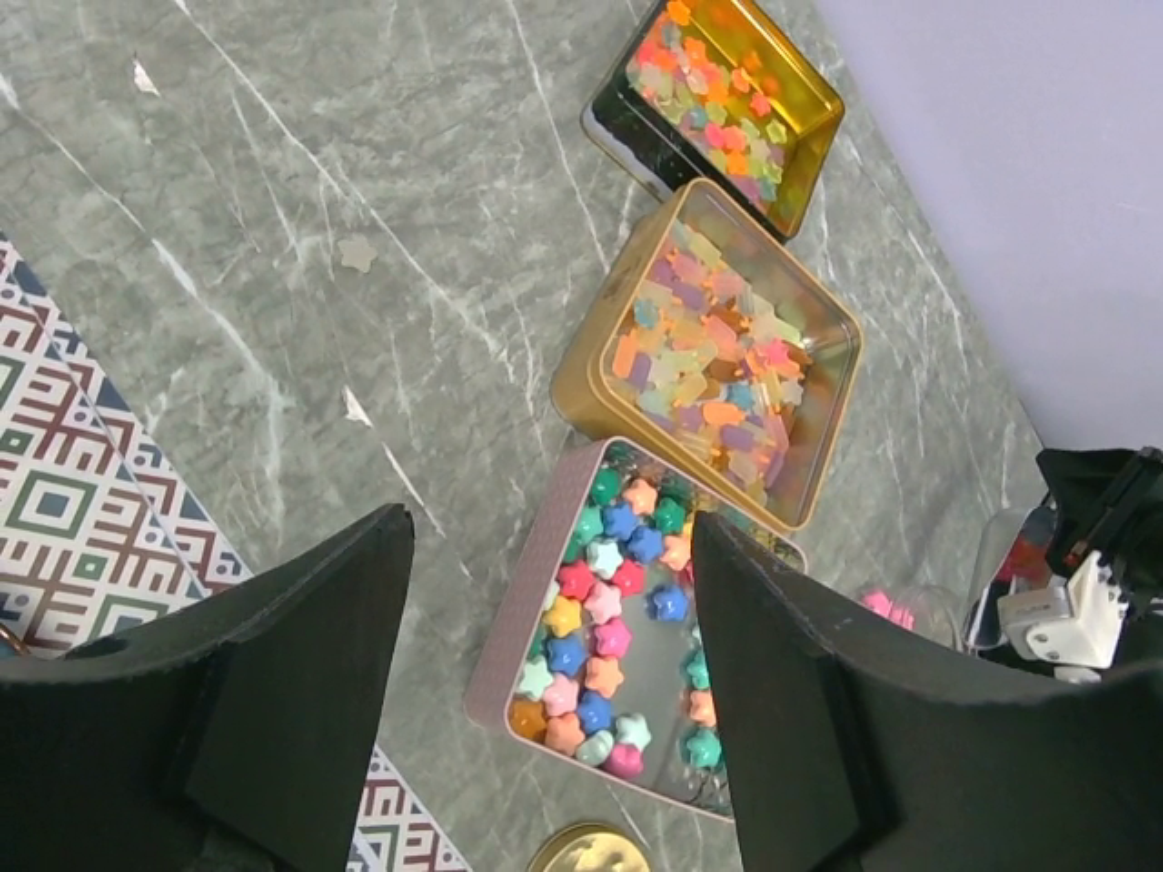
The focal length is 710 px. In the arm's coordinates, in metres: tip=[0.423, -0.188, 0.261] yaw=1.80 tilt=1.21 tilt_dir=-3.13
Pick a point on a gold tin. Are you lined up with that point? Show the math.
Gold tin: pixel (587, 400)
Going straight down, the gripper lands at: (323, 586)
Error right in the image ≈ 0.131 m
Error up in the image ≈ 0.111 m
Image right, in the arm's axes = (cos(yaw), sin(yaw)) = (cos(1.80), sin(1.80)) = (-0.227, 0.974)
Image up, in the arm's axes = (-sin(yaw), cos(yaw)) = (-0.974, -0.227)
Move = error right × image right + error up × image up = 0.131 × (-0.227, 0.974) + 0.111 × (-0.974, -0.227) = (-0.138, 0.102) m
Target = tip + move = (0.423, -0.188) + (-0.138, 0.102) = (0.285, -0.086) m
Distance to move = √((-0.138)² + 0.102²) = 0.172 m
Lined up (within 0.02 m)? 0.172 ≥ 0.02, so no
